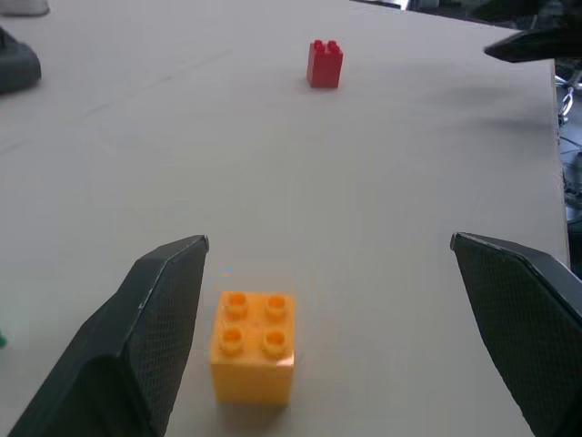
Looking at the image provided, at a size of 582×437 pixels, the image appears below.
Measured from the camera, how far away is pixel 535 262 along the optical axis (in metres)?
0.07

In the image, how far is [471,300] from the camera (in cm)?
9.1

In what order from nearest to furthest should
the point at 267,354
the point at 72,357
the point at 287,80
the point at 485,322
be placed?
the point at 72,357 → the point at 485,322 → the point at 267,354 → the point at 287,80

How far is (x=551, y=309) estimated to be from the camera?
0.06 m

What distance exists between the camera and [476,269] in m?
0.09

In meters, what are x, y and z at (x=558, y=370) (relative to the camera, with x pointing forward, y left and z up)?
(0.062, -0.047, -0.027)

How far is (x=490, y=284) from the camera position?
8.2 cm

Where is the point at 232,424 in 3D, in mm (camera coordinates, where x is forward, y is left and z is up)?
(135, 22, -78)

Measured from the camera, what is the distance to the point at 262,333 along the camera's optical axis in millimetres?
135

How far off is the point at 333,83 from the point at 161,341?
1.161 feet

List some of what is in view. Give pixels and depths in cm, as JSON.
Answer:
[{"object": "yellow-orange cube", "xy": [252, 346], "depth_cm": 13.1}]

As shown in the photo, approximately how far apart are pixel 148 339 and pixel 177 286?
16 mm

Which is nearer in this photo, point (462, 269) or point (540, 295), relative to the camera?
point (540, 295)

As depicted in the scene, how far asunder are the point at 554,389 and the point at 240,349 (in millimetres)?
94

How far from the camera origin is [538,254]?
2.90 inches

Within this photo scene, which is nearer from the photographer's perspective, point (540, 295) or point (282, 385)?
point (540, 295)

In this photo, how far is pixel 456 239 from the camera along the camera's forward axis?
9.9 cm
